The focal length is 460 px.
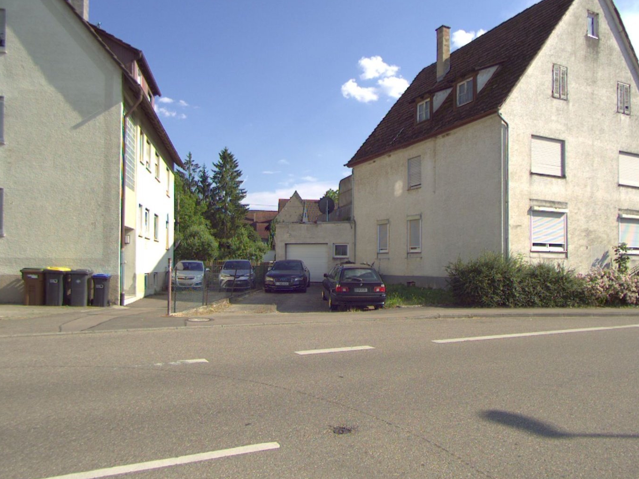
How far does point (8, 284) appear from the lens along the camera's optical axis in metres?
13.5

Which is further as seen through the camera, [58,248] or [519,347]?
[58,248]

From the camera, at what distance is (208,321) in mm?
10219

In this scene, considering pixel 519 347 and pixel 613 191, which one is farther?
pixel 613 191

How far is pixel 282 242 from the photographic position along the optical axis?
86.1 ft

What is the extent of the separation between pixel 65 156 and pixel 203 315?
7.17 metres

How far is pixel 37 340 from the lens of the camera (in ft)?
25.3

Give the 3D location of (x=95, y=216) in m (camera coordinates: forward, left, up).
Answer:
(14.04, 6.93, 0.66)

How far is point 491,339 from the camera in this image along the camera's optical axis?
8794 mm

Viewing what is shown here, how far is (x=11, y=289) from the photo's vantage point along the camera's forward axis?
44.3ft

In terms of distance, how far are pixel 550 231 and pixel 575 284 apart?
2.97 metres

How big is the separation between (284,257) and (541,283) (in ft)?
46.7

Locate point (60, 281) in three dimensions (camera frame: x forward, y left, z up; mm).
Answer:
(13273, 7606, -1195)

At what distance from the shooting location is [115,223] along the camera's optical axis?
14.1m

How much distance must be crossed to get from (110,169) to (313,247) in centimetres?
1365

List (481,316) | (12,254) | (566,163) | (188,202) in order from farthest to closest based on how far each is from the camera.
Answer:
(188,202) → (566,163) → (12,254) → (481,316)

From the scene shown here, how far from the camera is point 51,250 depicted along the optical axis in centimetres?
1376

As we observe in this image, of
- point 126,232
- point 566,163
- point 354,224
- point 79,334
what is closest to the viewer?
point 79,334

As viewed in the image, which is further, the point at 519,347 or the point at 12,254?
the point at 12,254

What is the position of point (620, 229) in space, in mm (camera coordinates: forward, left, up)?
(20139, -12751, 397)

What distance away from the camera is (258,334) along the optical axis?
8.74m

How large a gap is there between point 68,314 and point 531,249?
1551 centimetres

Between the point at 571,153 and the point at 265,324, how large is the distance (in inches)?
587
